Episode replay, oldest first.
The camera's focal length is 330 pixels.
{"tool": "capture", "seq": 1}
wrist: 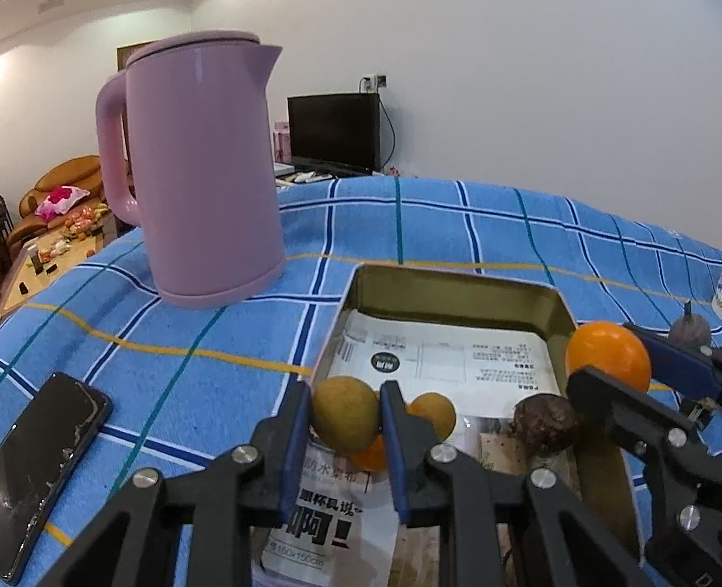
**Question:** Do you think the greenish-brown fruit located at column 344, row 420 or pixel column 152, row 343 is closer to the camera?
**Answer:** The greenish-brown fruit located at column 344, row 420.

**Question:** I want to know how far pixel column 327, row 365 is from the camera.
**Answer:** 18.1 cm.

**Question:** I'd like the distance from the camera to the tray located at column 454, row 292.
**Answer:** 23.3 cm.

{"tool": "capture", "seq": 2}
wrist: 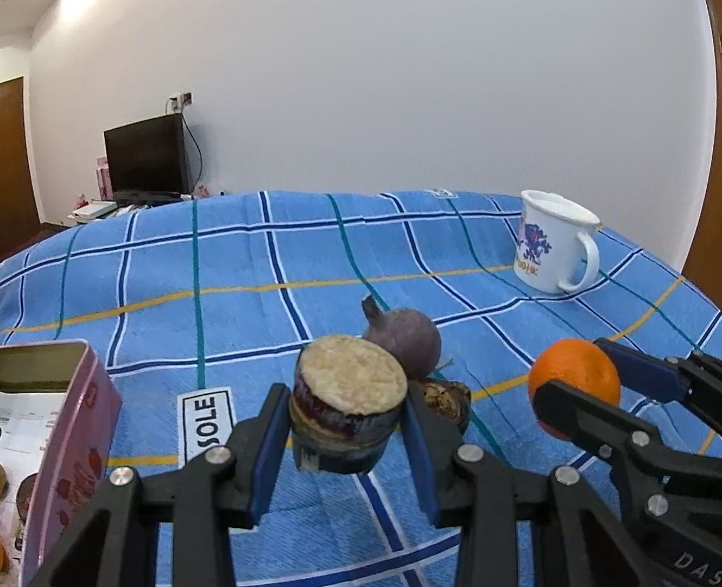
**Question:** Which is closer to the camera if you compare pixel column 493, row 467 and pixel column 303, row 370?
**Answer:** Pixel column 493, row 467.

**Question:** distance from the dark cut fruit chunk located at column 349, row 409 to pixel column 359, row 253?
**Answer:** 26.5 cm.

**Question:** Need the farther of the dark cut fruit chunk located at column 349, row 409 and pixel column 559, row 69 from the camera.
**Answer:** Pixel column 559, row 69.

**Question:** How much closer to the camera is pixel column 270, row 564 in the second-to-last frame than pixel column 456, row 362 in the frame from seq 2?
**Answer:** 13.6 cm.

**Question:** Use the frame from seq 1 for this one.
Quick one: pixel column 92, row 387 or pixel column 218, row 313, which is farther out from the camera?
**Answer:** Pixel column 218, row 313.

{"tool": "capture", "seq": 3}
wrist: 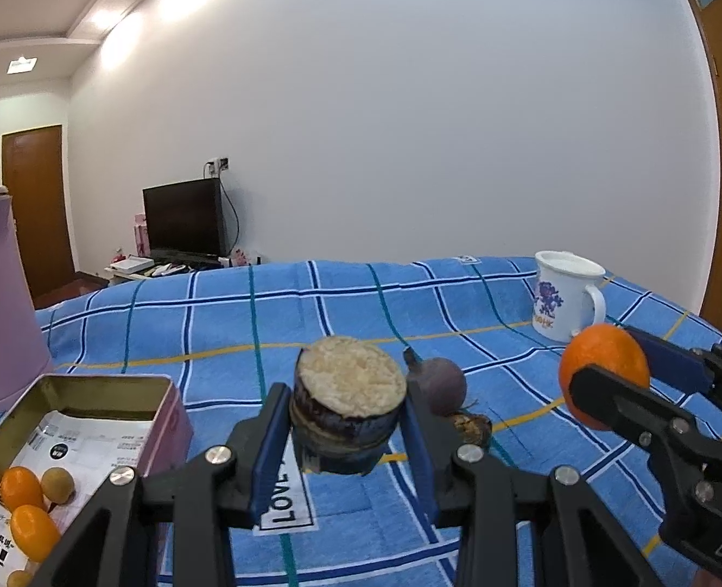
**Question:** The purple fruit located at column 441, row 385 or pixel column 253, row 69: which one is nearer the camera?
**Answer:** The purple fruit located at column 441, row 385.

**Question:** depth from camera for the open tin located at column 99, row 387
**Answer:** 20.0 cm.

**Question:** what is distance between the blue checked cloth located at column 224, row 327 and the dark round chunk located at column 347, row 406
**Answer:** 28.6 cm.

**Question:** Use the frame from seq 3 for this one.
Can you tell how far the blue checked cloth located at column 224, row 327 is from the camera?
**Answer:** 34.1 cm.

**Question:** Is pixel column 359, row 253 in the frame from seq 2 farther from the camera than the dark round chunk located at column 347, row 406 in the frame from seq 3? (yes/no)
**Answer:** Yes.

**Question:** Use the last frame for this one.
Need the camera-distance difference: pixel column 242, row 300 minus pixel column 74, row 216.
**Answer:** -239.5 cm.

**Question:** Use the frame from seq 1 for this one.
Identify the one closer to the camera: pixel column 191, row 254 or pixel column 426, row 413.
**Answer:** Pixel column 426, row 413.

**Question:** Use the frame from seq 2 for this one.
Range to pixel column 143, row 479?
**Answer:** 6.2 cm.

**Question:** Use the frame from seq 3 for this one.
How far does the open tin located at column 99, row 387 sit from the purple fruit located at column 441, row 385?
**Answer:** 27.1 cm.

